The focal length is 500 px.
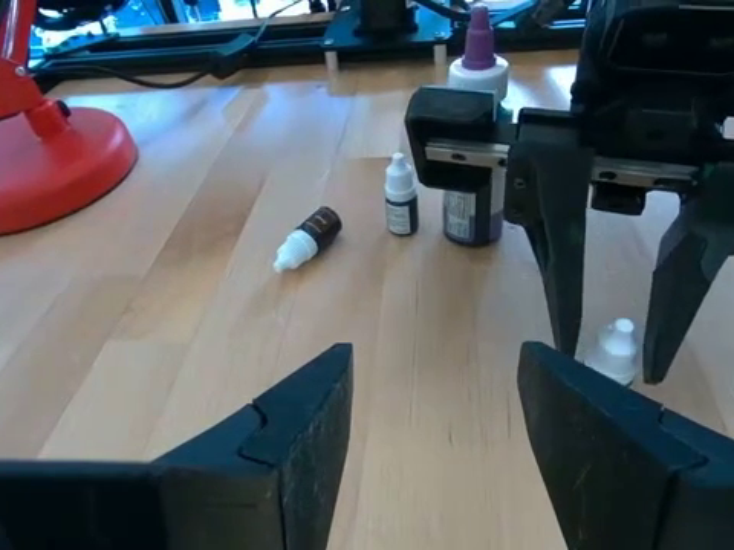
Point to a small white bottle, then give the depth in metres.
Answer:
[402, 196], 0.274 metres

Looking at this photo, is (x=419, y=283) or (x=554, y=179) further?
(x=419, y=283)

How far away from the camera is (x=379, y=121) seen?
39.9cm

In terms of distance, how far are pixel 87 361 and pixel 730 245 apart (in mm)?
279

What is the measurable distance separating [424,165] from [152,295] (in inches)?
6.49

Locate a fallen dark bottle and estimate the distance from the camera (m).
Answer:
[308, 240], 0.274 m

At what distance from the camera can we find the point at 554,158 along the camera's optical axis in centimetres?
17.9

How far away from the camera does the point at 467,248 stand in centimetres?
27.7

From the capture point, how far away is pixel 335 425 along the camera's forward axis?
3.49 inches

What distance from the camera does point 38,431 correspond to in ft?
0.714

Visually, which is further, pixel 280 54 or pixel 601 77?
pixel 280 54

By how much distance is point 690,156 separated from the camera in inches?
7.22

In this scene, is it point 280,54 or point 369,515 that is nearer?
point 369,515

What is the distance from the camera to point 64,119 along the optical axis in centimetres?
38.6

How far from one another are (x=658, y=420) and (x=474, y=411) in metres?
0.140

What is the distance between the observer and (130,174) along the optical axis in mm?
378

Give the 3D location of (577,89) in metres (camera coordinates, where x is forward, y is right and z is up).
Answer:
(0.192, 0.082, 0.073)

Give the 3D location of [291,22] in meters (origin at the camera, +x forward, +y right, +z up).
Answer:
(0.557, -0.085, 0.283)

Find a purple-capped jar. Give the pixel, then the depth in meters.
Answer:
(473,207), 0.258 meters

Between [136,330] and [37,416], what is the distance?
57mm
